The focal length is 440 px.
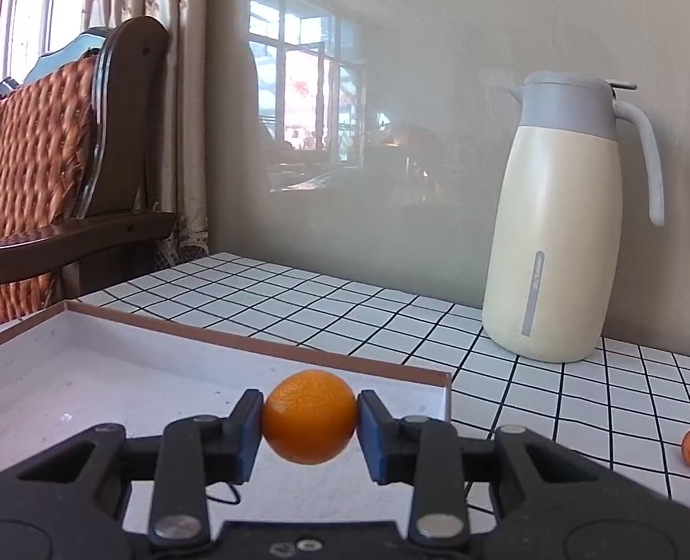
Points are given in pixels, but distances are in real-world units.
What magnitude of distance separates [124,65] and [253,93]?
215mm

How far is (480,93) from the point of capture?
501mm

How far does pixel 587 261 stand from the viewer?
0.36 metres

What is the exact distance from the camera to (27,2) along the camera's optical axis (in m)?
1.25

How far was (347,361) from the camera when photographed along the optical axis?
29.4 cm

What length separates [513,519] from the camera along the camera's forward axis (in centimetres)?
5.7

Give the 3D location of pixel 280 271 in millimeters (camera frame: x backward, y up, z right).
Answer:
(-626, 13, -91)

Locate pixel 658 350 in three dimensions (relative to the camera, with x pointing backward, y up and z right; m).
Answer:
(-0.422, -0.078, 0.367)

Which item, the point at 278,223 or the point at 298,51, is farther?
the point at 278,223

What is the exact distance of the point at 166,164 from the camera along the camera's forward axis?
2.261 ft

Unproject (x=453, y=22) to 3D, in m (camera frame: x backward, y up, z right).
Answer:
(-0.490, 0.328, 0.143)

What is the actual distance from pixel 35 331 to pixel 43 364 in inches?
1.18

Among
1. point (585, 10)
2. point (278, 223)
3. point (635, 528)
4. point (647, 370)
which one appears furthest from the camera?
point (278, 223)

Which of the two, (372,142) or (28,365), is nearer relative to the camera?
(28,365)

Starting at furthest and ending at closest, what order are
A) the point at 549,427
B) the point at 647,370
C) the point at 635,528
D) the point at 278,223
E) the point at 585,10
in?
the point at 278,223, the point at 585,10, the point at 647,370, the point at 549,427, the point at 635,528

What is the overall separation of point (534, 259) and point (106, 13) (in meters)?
0.84

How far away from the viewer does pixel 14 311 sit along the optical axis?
26.04 inches

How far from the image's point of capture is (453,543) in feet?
0.17

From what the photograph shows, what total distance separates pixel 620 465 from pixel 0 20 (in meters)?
2.38

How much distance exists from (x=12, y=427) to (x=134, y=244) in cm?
43.6

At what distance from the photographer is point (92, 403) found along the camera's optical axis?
11.02 inches

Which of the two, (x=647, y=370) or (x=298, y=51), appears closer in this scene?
(x=647, y=370)

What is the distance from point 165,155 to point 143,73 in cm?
14.8
